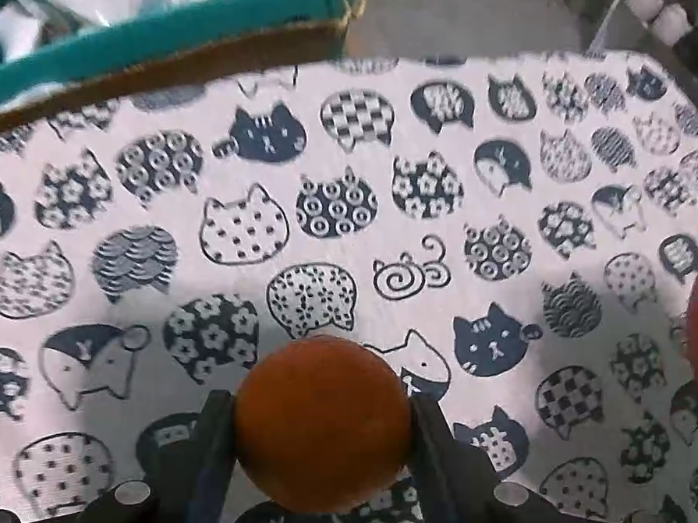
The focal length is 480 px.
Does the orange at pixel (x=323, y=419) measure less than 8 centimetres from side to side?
yes
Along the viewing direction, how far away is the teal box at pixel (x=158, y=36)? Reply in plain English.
The depth is 32.4 centimetres.
